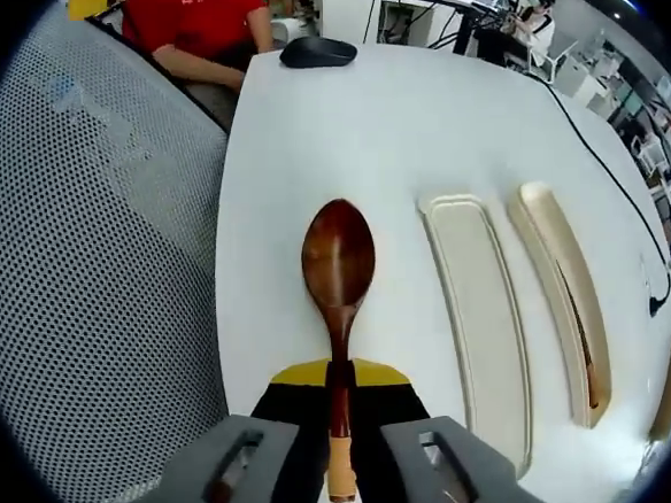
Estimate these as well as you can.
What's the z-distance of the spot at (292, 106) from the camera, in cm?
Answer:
Approximately 21.5 centimeters
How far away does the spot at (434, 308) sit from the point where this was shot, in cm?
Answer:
Approximately 14.2 centimeters
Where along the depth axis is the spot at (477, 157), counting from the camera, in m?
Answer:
Approximately 0.189 meters
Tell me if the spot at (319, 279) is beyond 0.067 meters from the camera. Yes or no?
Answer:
Yes
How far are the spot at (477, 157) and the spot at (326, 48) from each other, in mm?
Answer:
Approximately 229 millimeters
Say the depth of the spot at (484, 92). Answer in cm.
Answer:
Approximately 24.2 centimeters
